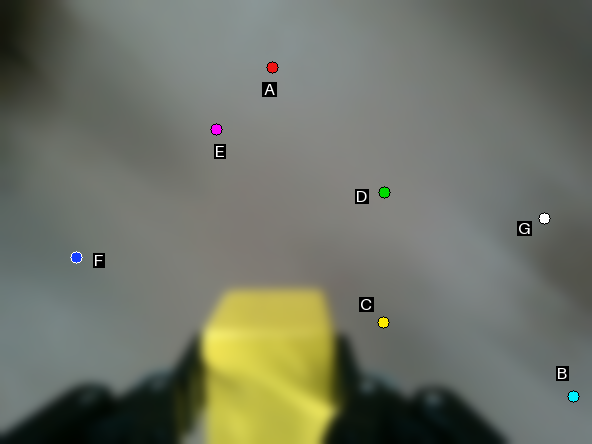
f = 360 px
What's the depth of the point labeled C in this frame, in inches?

18.6 inches

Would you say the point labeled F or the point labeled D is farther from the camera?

The point labeled F

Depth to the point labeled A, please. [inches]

16.6 inches

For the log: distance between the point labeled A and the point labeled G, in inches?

14.5 inches

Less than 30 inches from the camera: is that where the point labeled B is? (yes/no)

Yes

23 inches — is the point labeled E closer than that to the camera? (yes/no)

Yes

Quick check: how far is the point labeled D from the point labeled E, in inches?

8.7 inches

